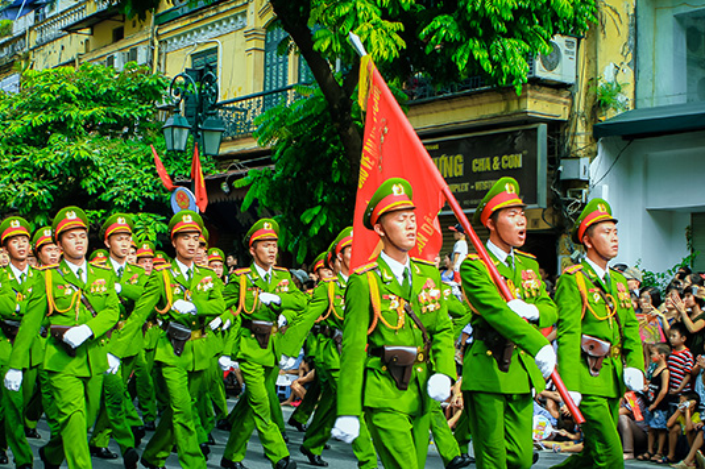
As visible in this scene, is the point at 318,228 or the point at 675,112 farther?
the point at 675,112

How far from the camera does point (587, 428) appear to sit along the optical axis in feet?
19.6

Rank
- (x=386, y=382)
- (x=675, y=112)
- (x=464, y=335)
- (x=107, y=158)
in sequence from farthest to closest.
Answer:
1. (x=107, y=158)
2. (x=675, y=112)
3. (x=464, y=335)
4. (x=386, y=382)

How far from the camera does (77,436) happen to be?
7.16 m

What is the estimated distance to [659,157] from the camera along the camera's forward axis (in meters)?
16.8

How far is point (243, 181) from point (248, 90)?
30.9 feet

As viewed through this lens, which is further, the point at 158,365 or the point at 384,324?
the point at 158,365

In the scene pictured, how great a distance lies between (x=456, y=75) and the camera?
12.6m

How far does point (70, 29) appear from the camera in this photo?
29.4 meters

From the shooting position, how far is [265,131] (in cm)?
1383

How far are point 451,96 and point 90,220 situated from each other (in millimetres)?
7921

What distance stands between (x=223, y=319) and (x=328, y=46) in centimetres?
371

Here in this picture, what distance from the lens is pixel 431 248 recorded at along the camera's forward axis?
8.60 metres

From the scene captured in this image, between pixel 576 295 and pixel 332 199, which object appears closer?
pixel 576 295

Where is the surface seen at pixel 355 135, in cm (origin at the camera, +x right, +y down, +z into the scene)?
(3, -116, 1191)

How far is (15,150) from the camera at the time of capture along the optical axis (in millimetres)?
21160

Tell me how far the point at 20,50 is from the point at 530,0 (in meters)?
25.7

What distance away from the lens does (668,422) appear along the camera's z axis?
9.95m

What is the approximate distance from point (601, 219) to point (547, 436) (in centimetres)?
505

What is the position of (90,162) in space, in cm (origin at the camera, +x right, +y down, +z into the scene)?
(-534, -146, 2068)

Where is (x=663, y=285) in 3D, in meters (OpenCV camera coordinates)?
(4.93, 0.81, 16.26)

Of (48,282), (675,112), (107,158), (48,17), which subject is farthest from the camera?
(48,17)

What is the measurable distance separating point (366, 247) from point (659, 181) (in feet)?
34.2
